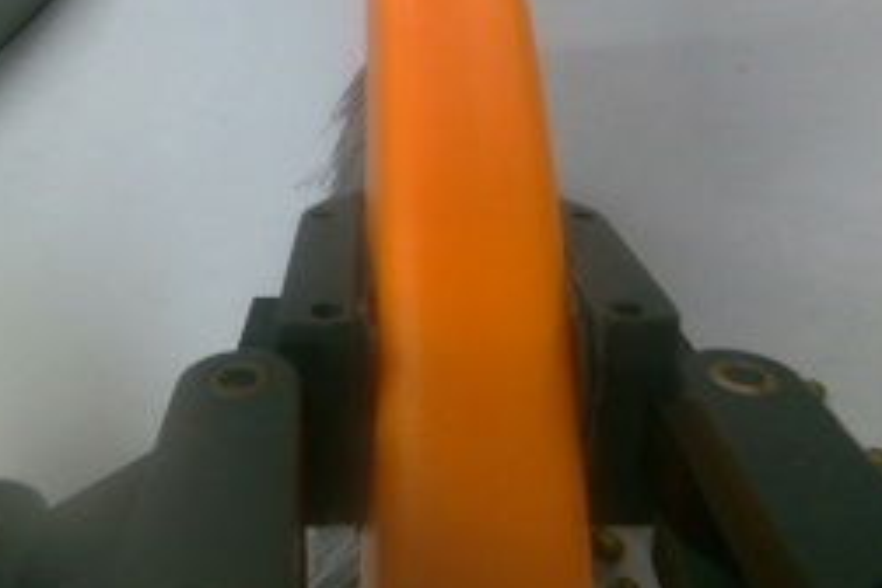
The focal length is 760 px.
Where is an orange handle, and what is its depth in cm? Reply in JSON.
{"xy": [477, 530], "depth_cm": 7.2}
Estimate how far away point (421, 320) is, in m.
0.081
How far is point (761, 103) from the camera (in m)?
0.142
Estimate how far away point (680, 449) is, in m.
0.068
